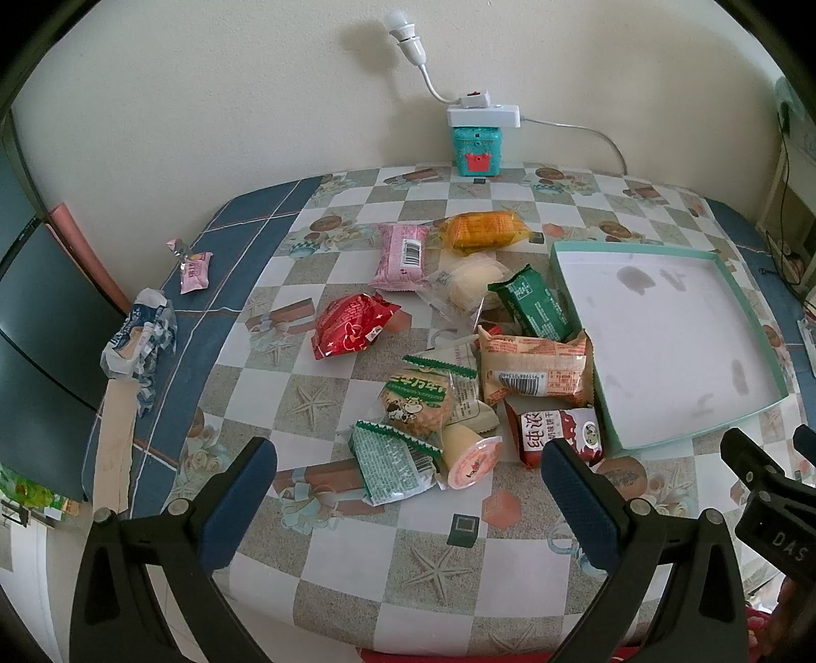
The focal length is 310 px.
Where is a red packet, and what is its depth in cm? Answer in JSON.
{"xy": [352, 324], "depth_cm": 27.9}
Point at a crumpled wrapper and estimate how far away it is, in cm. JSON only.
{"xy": [138, 342], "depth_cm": 33.4}
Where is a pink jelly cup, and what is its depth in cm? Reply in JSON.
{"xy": [472, 457], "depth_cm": 19.6}
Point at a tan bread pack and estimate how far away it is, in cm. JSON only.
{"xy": [536, 370], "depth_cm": 21.6}
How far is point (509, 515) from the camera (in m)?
0.198
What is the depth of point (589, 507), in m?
0.069
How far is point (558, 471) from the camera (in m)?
0.089
